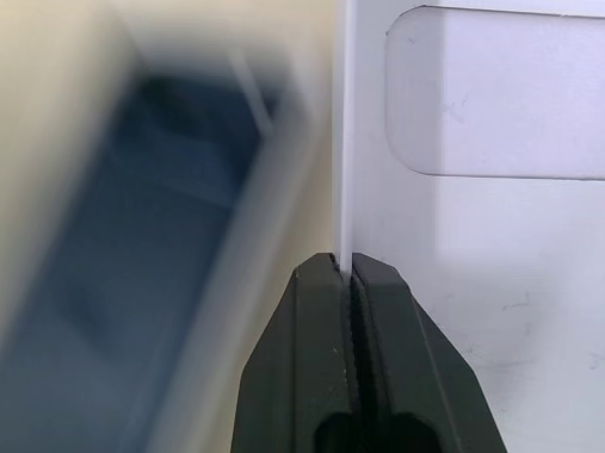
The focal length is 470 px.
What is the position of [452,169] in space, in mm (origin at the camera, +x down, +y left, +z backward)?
(-14, -38, -119)

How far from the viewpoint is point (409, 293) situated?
0.075 metres

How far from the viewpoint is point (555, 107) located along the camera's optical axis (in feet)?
0.409

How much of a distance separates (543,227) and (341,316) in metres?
0.073

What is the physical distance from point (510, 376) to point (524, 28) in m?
0.092

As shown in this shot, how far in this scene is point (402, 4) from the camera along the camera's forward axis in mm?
126

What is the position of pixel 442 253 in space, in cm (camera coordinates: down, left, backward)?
(0.7, -3.4, -11.5)

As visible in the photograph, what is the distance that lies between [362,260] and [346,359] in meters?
0.025

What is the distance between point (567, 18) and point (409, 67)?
0.158 feet

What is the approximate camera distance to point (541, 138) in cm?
12.3

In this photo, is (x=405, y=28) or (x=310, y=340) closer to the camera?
(x=310, y=340)

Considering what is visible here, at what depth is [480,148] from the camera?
121mm

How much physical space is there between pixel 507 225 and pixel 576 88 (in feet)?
0.145

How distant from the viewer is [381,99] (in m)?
0.122

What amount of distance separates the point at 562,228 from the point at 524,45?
5.0 cm

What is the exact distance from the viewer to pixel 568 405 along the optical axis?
0.111 metres

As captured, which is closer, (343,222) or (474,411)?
(474,411)

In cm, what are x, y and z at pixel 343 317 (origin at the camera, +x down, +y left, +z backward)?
(1.4, -0.6, -7.2)

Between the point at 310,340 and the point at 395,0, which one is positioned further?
the point at 395,0

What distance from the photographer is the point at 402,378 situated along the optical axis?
0.203 ft

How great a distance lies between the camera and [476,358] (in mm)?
111
